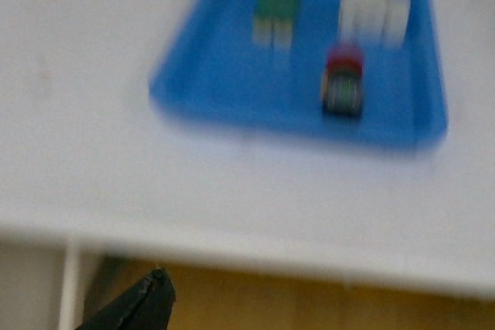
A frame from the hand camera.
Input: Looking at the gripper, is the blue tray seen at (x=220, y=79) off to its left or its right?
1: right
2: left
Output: 2
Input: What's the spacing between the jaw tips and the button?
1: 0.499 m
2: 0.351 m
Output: 2
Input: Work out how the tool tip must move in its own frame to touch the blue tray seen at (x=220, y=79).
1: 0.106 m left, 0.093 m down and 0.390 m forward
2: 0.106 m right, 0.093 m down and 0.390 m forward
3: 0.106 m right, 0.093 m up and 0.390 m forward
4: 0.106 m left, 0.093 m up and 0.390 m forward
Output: 1
